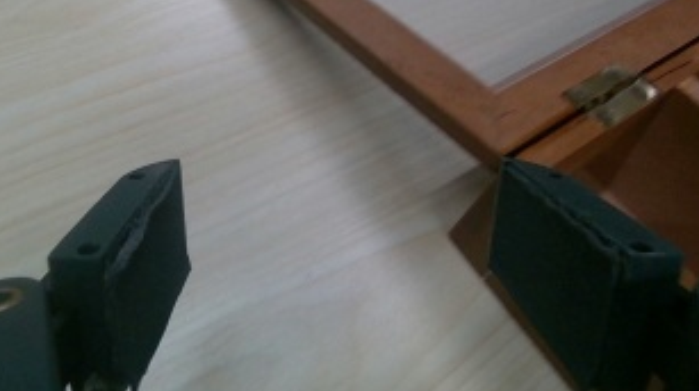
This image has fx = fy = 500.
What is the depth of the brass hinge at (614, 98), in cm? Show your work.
True size ≈ 1.5 cm
Endpoints: (600, 74), (625, 117)
Size in pixels = √((625 − 600)² + (117 − 74)²) = 50 px
Depth = focal length × true size / size in pixels = 500 × 1.5 / 50 = 15.0 cm
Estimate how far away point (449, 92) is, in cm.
14.8
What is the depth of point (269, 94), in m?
0.196
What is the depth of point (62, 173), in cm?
17.2
